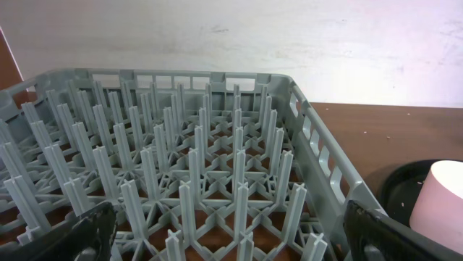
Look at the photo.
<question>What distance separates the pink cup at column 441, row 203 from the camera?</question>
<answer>~23.6 cm</answer>
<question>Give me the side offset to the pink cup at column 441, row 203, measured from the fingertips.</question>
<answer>21.4 cm right</answer>
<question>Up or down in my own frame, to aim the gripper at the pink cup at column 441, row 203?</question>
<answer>down</answer>
